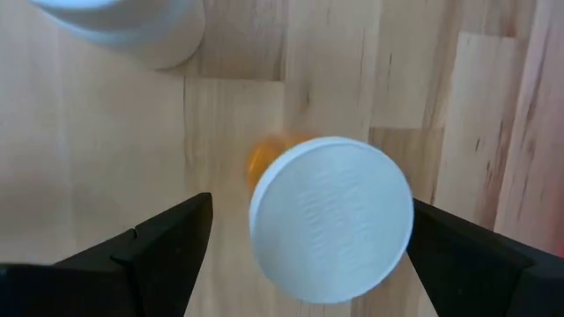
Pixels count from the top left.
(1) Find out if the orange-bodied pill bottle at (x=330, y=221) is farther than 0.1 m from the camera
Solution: No
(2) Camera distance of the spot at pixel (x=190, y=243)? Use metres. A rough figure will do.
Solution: About 0.09 m
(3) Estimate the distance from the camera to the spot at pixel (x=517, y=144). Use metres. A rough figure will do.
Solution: About 0.16 m
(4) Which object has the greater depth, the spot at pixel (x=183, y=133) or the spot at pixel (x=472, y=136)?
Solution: The spot at pixel (x=472, y=136)
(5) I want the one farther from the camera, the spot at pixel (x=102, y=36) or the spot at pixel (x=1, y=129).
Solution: The spot at pixel (x=1, y=129)
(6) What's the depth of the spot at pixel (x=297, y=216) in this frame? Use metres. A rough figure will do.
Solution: About 0.07 m
